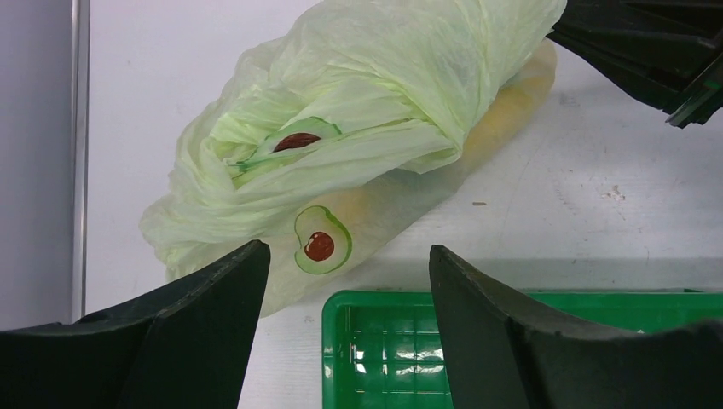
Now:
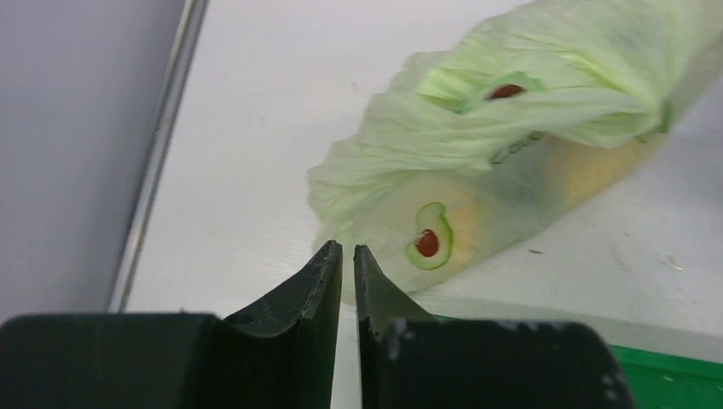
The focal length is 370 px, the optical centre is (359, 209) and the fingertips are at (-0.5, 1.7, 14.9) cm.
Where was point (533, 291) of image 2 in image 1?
[479, 244]
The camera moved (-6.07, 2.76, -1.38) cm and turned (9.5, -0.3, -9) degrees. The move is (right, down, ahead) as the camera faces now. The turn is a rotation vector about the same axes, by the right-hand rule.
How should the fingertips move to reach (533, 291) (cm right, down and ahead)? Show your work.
Match in image 1: (479, 244)
Lens distortion: small
With the camera's turn undone = (479, 244) rotated by (-9.5, 0.3, 9) degrees = (473, 327)
Shift in x = 473 − 533 = -60 px
Pixels from centre = 473 − 359 = 114 px
Depth = (focal length × move right − pixels from centre × move ahead) ÷ shift = (370 × (-6.07) − 114 × (-1.38)) ÷ (-60) = (-2245.9 − (-157.32)) ÷ (-60) = -2088.58 ÷ (-60) = 34.8 cm
Right of the camera ≈ 16.5 cm
Down from the camera ≈ 7.8 cm
Offset = (right, down, depth) − fingertips = (16.5, 7.8, 34.8) − (-0.5, 1.7, 14.9) = (17.0, 6.1, 19.9) cm
Between the fingers? no
